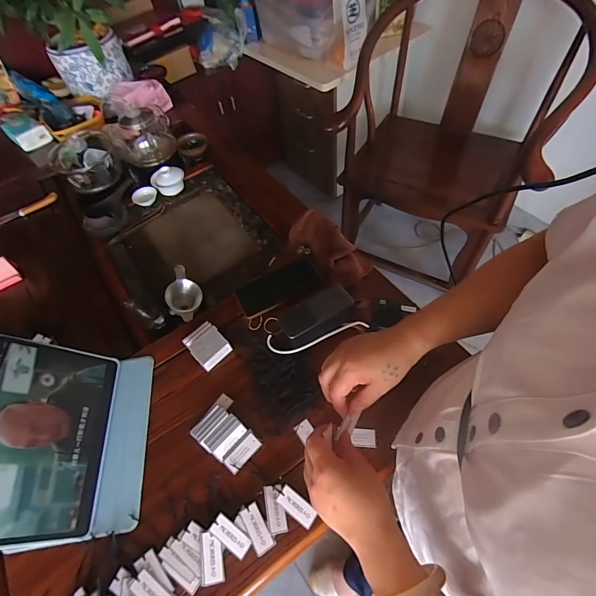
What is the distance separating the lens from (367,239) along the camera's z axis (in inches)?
67.86

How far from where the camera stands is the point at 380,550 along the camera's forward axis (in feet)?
0.960

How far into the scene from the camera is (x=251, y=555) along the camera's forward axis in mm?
455

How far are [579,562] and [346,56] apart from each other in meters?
1.491

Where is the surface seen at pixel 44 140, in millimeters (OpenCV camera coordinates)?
(-807, -502, 1090)

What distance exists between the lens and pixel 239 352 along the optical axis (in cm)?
62.1

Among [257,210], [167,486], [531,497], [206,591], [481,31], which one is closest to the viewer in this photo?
[531,497]

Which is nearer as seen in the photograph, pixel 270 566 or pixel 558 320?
pixel 558 320

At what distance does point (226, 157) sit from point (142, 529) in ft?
2.907

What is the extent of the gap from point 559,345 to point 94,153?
3.509ft

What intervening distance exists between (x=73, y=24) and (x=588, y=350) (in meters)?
1.350

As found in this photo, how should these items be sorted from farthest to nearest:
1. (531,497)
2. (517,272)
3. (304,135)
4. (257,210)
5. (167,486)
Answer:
(304,135) → (257,210) → (167,486) → (517,272) → (531,497)

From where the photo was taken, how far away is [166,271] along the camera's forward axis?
818 mm

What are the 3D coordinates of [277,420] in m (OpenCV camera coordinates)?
(-0.032, 0.194, 0.543)

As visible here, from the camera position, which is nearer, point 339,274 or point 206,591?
point 206,591

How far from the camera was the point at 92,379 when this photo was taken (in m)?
0.581

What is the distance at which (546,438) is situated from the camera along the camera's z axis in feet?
0.589

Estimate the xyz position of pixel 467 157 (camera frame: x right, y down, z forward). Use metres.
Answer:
(0.661, -0.548, 1.342)

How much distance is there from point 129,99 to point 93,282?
57.0cm

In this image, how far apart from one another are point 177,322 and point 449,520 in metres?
0.574

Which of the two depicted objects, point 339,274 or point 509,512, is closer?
point 509,512

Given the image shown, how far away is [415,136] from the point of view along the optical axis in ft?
4.387

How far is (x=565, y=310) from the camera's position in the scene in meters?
0.204
